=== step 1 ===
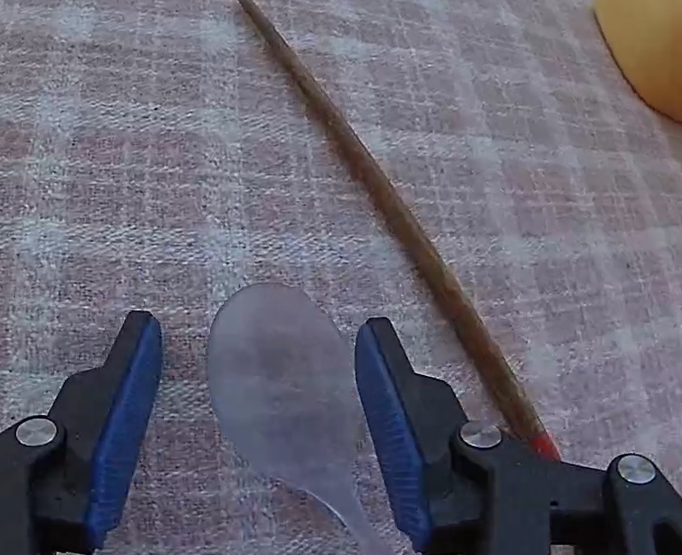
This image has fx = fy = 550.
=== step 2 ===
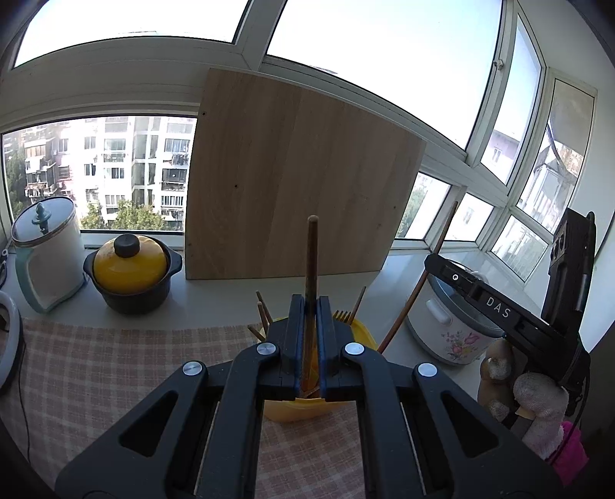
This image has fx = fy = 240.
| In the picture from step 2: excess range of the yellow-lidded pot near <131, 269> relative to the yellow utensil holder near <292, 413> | 7.4 centimeters |
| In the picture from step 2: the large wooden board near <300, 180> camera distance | 45.8 centimeters |
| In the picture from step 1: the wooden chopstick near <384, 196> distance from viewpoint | 16.4 centimeters |
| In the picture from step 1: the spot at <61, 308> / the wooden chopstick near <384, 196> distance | 9.7 centimeters |
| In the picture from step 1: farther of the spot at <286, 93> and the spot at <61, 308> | The spot at <286, 93> |
